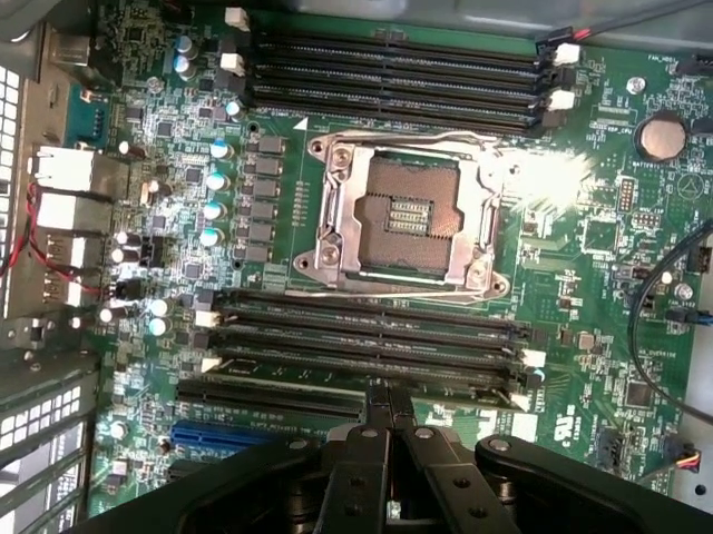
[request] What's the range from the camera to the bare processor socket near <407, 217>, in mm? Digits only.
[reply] 208
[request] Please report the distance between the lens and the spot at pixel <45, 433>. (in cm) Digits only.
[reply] 18.2
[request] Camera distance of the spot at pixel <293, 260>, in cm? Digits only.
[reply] 21.0
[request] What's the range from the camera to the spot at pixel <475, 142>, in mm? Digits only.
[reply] 203
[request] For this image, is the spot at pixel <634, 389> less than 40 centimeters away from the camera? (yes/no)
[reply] yes
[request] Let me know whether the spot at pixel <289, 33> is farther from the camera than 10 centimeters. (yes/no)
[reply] yes
